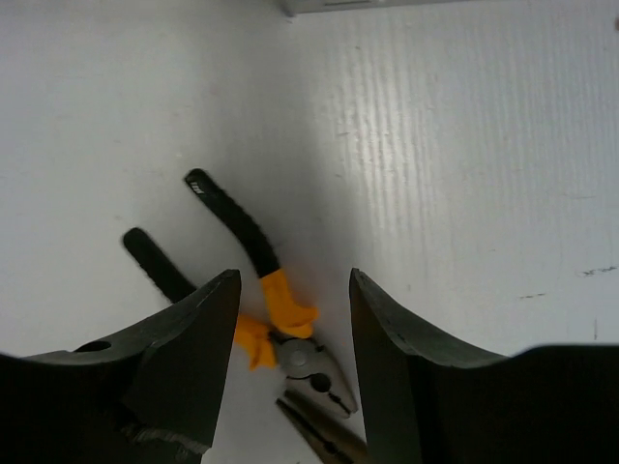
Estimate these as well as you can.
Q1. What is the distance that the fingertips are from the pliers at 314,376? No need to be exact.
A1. About 7 cm from the pliers at 314,376.

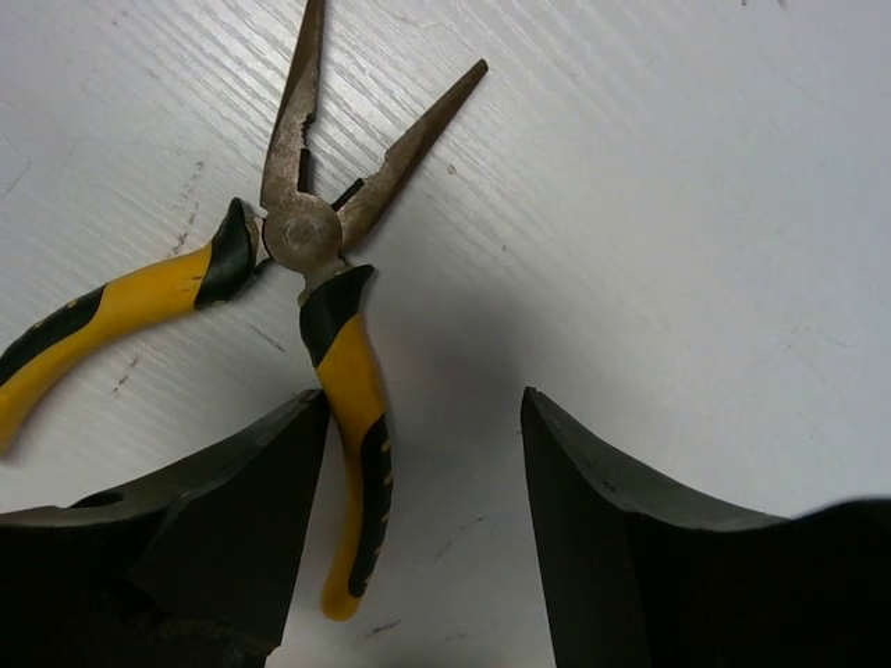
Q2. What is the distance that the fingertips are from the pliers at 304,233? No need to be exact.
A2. About 5 cm from the pliers at 304,233.

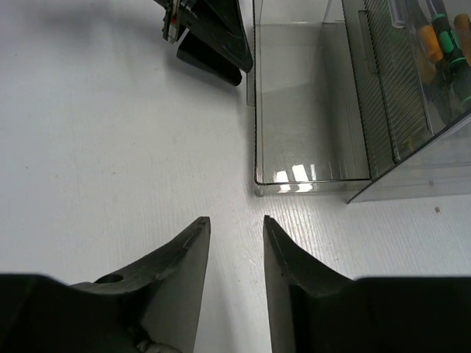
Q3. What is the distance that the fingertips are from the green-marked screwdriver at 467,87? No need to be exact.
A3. About 17 cm from the green-marked screwdriver at 467,87.

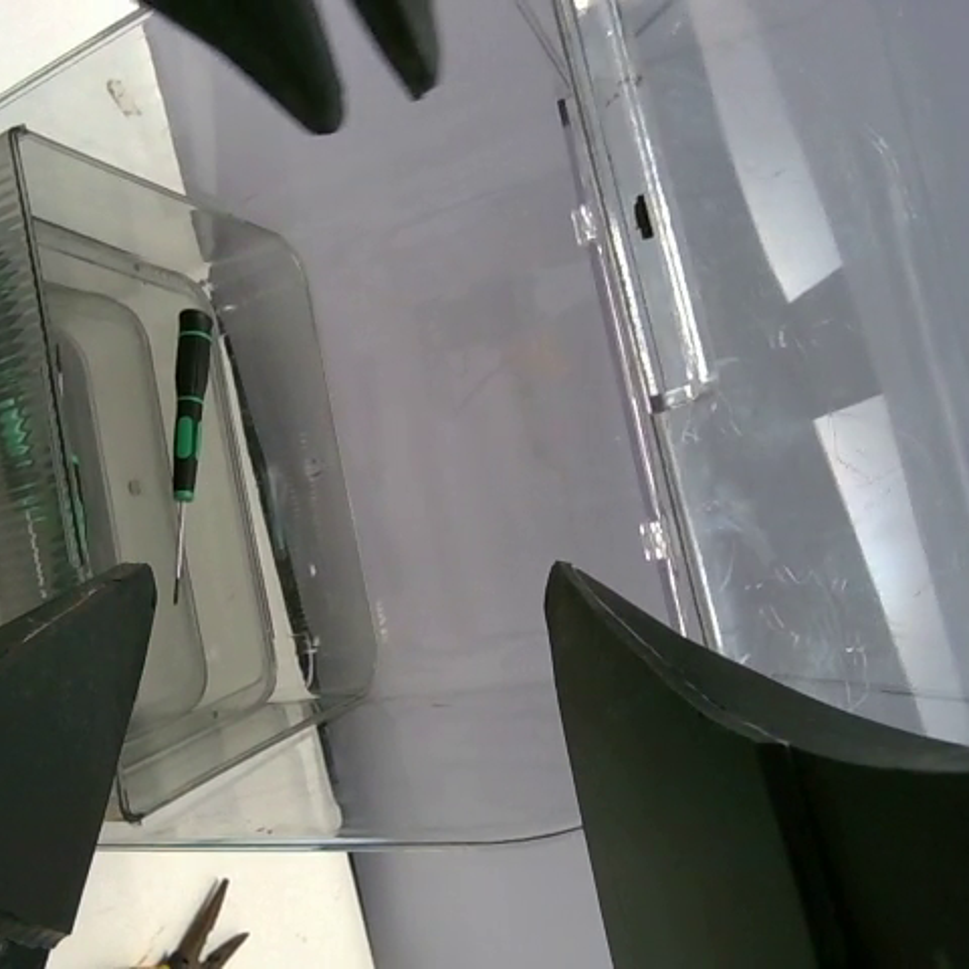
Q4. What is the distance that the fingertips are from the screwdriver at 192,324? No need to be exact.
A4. About 29 cm from the screwdriver at 192,324.

